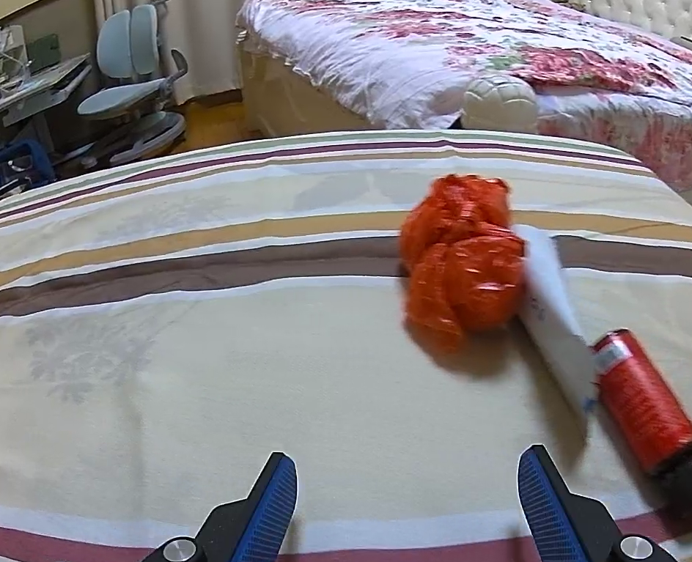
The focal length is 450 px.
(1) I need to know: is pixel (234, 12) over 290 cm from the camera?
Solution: No.
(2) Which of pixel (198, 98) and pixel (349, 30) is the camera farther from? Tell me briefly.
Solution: Farther: pixel (198, 98)
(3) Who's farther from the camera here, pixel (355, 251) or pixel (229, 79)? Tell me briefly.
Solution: Pixel (229, 79) is deeper.
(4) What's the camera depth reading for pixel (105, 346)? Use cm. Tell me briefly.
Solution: About 18.2 cm.
